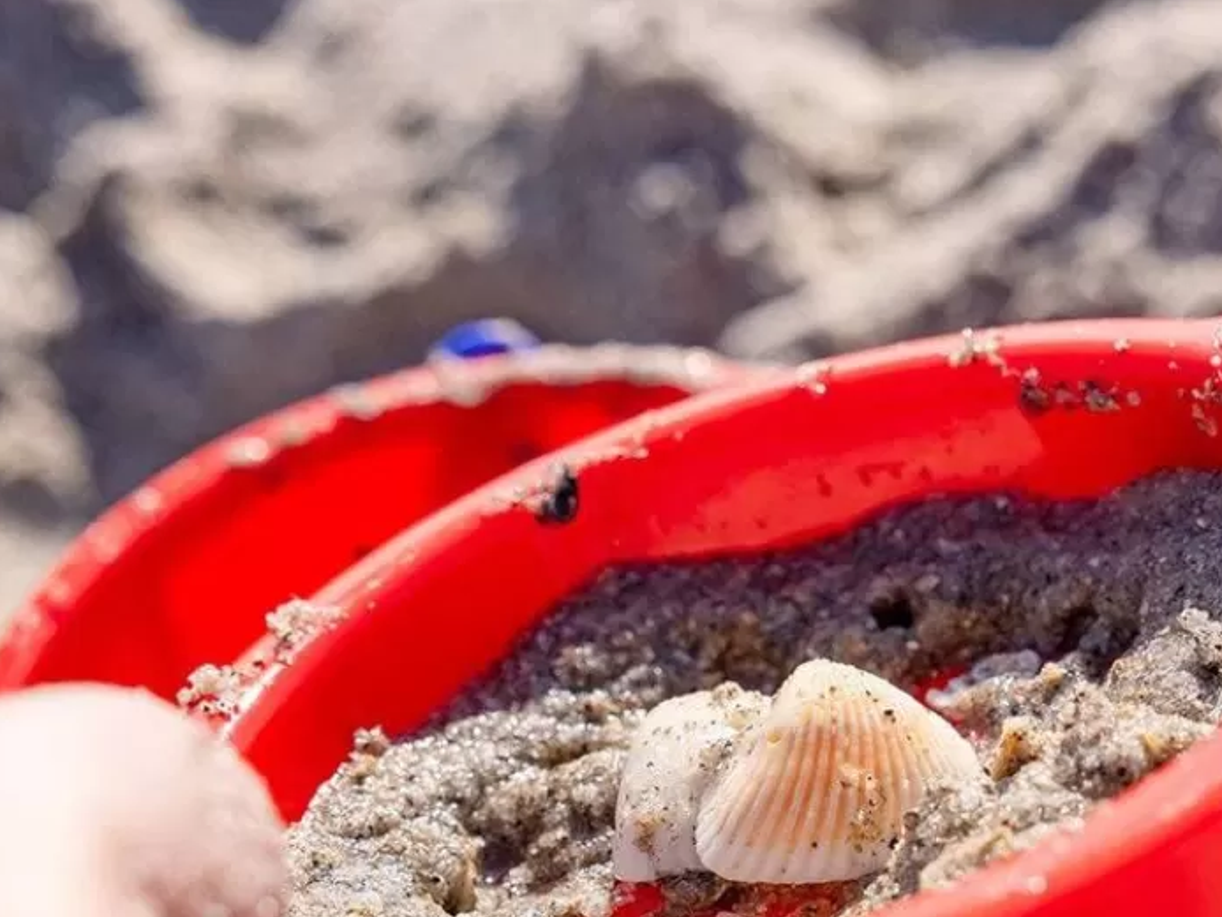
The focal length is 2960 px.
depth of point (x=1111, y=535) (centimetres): 43
